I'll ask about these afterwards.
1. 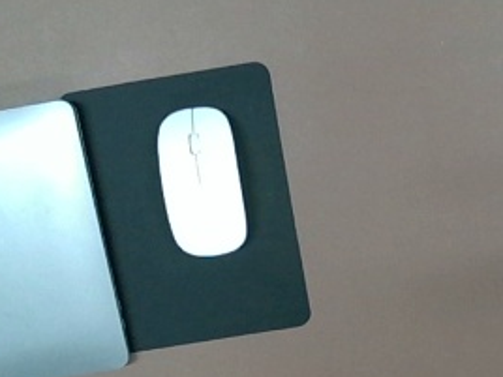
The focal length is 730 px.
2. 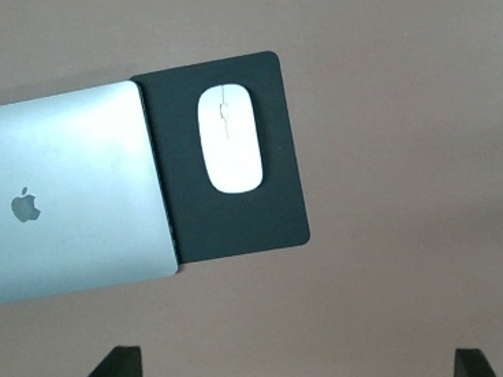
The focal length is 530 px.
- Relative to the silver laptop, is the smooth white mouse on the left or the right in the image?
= right
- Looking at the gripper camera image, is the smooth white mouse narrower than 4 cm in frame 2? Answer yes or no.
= No.
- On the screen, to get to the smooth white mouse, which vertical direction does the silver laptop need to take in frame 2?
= up
